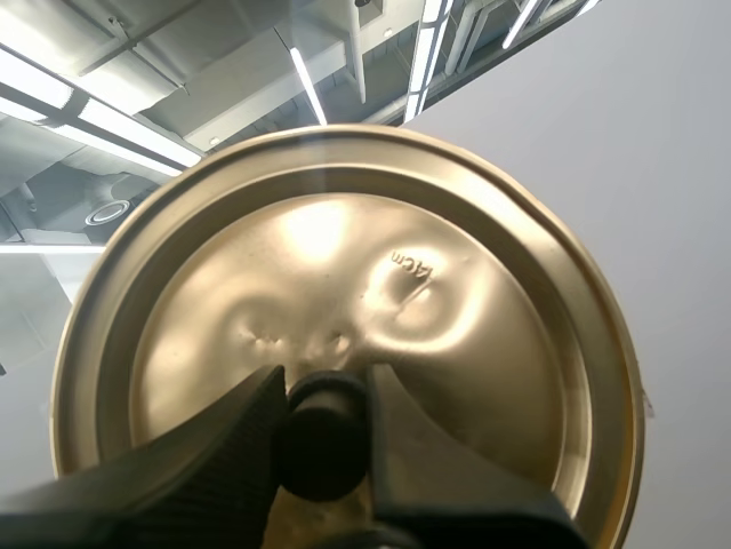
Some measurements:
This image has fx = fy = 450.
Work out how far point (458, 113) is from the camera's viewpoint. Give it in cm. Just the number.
47.0
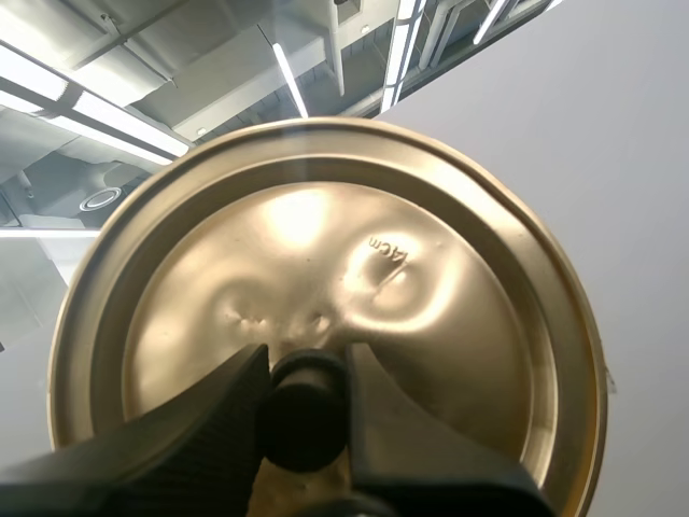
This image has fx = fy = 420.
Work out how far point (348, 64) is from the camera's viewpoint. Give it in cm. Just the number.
401.1
